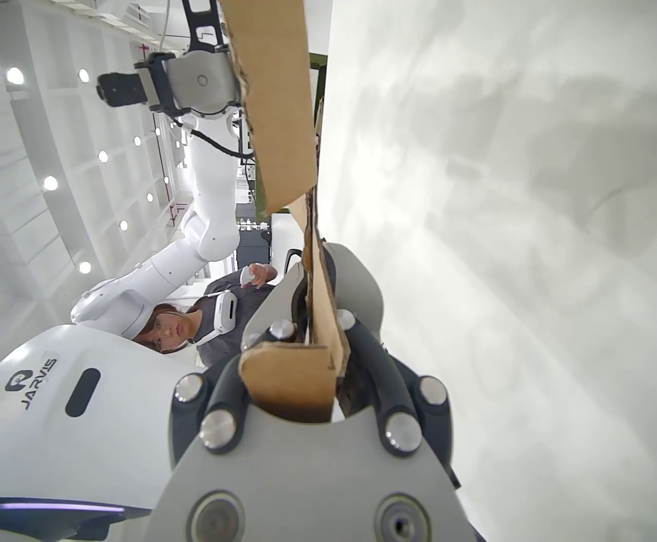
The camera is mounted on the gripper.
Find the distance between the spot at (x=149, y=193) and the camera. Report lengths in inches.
Its depth is about 236.3 in.
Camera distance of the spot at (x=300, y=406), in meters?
Somewhere near 0.067 m.
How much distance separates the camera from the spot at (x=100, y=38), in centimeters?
424.3 cm, roughly.
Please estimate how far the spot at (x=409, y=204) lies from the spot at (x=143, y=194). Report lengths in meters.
~7.259 m
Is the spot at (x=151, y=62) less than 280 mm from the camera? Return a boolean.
true
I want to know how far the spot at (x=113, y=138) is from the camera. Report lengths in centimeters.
Around 485.8 cm.
